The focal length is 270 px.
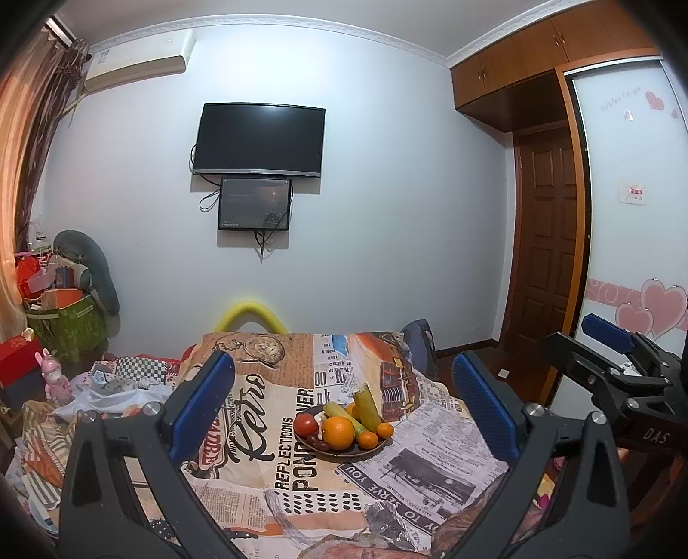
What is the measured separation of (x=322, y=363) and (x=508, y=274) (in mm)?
2017

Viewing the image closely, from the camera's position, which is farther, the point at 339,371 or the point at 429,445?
the point at 339,371

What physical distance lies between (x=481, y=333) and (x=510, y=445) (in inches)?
96.28

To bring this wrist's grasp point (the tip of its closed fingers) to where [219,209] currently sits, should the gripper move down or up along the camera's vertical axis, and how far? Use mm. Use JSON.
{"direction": "up", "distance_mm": 394}

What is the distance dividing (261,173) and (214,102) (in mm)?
601

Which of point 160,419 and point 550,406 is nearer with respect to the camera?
point 160,419

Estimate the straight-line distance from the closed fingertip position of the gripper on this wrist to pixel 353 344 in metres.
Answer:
0.721

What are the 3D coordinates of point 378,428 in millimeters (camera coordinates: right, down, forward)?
(65, 288, 444)

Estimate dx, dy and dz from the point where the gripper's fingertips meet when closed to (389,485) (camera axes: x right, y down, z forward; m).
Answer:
(0.075, 0.309, 0.203)

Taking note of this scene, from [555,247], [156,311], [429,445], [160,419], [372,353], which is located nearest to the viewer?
[160,419]

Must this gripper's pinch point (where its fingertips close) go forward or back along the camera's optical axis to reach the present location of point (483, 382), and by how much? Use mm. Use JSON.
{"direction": "back", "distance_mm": 43}

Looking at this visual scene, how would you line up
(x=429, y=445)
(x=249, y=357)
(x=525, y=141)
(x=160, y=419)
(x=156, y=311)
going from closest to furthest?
(x=160, y=419), (x=429, y=445), (x=249, y=357), (x=156, y=311), (x=525, y=141)

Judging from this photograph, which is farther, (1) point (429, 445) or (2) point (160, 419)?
(1) point (429, 445)

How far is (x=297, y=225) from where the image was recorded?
1.477 meters

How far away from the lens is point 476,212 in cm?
189.0

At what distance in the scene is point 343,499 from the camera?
0.301 metres

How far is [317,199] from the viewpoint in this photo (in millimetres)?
1487

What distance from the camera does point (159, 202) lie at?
3.909 feet

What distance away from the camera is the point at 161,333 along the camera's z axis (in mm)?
1305

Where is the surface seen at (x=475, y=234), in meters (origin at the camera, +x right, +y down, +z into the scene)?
(1.049, -0.347, 1.918)

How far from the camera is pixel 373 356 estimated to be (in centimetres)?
76.7

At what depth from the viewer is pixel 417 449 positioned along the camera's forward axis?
16.62 inches

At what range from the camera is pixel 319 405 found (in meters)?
0.553

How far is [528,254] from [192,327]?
2536 mm

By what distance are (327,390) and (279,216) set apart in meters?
1.001

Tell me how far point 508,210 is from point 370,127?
1439 millimetres

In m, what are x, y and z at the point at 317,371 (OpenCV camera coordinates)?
(-0.078, 0.264, 0.710)
